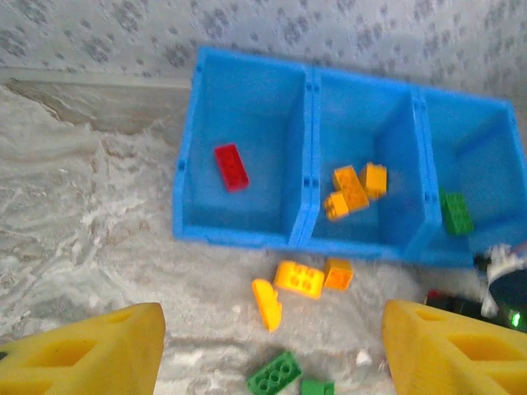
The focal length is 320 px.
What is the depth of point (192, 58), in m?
0.509
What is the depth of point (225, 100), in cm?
49.3
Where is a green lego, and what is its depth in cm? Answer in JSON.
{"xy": [282, 370], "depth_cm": 38.5}
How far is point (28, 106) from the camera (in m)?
0.467
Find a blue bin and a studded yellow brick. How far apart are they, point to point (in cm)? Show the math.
Blue bin: at (251, 102), depth ≈ 49.1 cm
Studded yellow brick: at (374, 174), depth ≈ 48.2 cm
Offset across the image ≈ 21.4 cm
Depth offset = 49.1 − 48.2 = 0.9 cm
Total distance = √(offset across the image² + depth offset²) = √(21.4² + 0.9²) = 21.4 cm
